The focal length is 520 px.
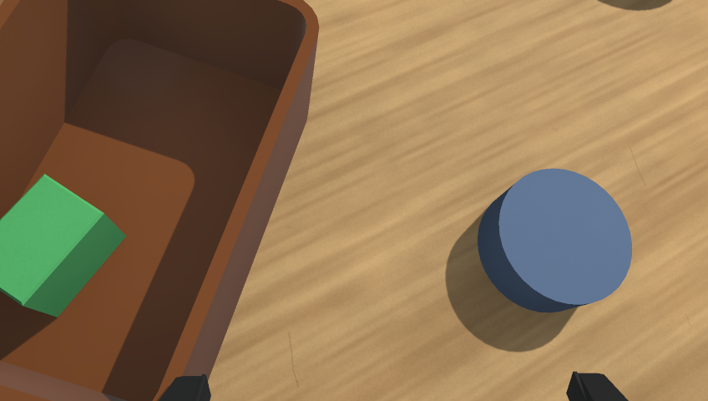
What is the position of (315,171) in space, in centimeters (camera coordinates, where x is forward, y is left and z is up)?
(20.7, 1.5, 1.1)

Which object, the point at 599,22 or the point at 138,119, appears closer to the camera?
the point at 138,119

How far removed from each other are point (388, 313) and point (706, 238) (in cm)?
14.4

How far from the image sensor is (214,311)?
0.465 feet

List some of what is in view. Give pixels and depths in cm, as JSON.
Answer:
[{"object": "cylinder", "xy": [554, 241], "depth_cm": 18.9}, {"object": "block", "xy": [53, 246], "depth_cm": 15.4}, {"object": "bin", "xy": [155, 167], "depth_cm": 19.5}]

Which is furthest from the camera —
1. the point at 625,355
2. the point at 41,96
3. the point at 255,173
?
the point at 625,355

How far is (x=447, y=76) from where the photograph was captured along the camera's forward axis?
0.23 meters

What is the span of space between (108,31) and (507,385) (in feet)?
0.66

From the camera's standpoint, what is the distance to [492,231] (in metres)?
0.19

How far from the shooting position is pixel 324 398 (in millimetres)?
180

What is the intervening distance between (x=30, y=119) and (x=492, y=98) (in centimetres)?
18.0

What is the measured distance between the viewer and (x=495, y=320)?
19.8 cm

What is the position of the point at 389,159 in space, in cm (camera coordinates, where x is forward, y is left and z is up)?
(21.4, -1.5, 1.7)

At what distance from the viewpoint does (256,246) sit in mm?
186

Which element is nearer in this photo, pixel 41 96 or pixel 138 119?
pixel 41 96

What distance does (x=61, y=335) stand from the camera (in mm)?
171

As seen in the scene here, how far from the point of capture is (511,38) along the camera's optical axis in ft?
0.80

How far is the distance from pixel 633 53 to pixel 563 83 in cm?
4.4
